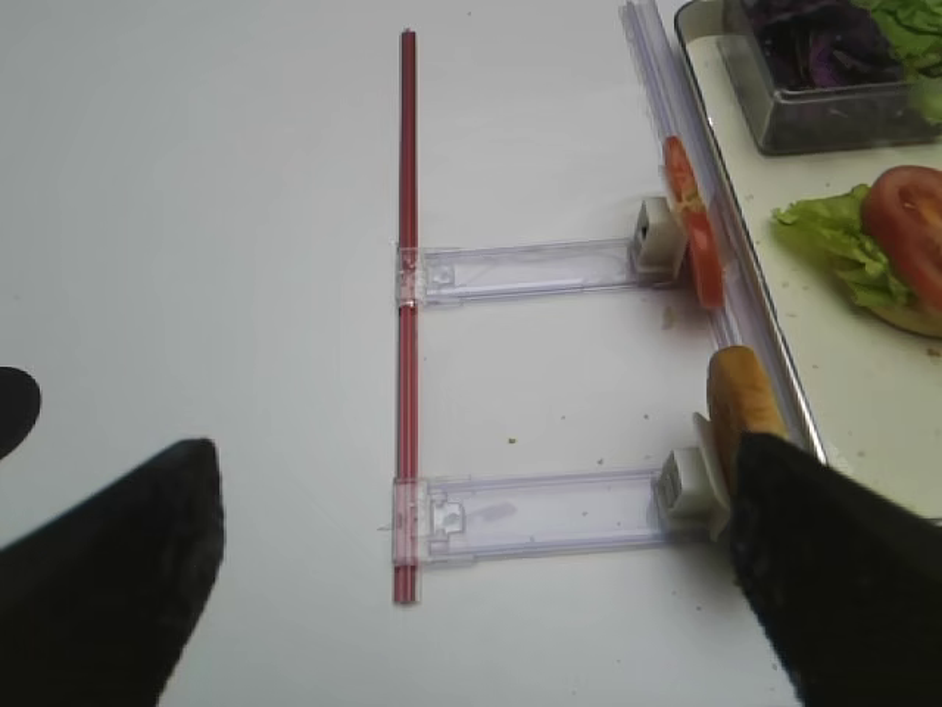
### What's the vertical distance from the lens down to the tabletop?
around 32.8cm

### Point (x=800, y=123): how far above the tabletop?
around 2.4cm

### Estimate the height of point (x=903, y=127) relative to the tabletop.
around 1.5cm

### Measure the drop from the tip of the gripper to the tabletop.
around 21.1cm

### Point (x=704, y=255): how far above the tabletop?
around 5.6cm

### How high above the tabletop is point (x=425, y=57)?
around 0.0cm

